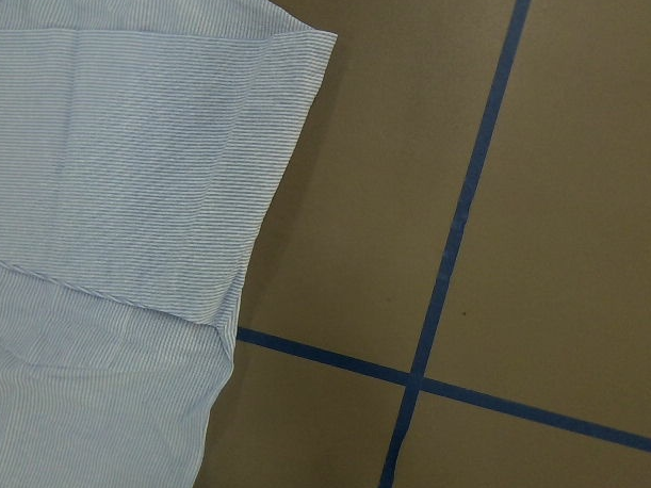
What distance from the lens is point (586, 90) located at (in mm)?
345

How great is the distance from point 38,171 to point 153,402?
18.9 cm

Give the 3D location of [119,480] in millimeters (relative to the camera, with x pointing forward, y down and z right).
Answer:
(364, 174, -151)

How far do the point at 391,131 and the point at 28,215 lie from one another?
0.888 ft

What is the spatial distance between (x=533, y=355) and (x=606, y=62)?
0.214 metres

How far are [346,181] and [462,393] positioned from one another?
0.174 meters

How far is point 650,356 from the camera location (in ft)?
1.140

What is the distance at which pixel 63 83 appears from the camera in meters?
0.360

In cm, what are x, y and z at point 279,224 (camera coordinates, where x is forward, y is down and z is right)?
(35.7, -1.4, -3.3)

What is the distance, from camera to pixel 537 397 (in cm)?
35.2

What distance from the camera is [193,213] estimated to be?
35.3 cm

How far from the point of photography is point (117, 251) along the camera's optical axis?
35.9 cm

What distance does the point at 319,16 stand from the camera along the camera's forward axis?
0.352 metres

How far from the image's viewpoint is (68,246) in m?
0.359

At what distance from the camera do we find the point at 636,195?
0.345m

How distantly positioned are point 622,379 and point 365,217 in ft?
0.710

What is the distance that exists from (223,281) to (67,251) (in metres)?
0.117

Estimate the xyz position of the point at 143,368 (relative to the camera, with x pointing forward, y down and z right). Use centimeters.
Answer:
(35.5, 8.9, -13.1)
